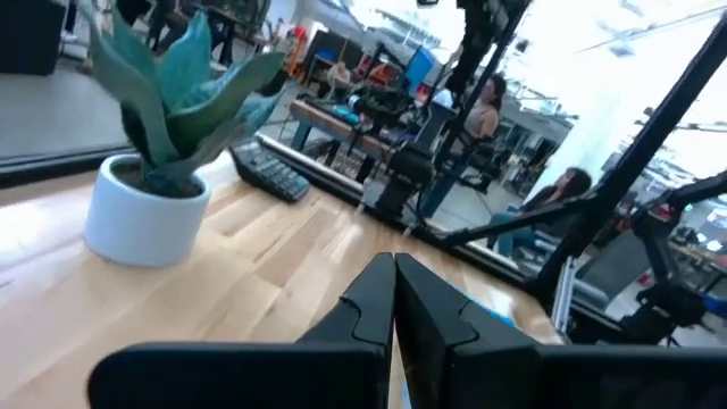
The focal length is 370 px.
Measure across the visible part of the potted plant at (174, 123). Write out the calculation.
Physical size ≈ 22.1 cm
Opposite edges: (165, 265), (181, 38)
Apparent size = √((181 - 165)² + (265 - 38)²) = 228 px
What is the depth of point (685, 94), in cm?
62.1
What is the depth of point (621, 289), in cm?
191.8
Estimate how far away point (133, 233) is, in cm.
31.8
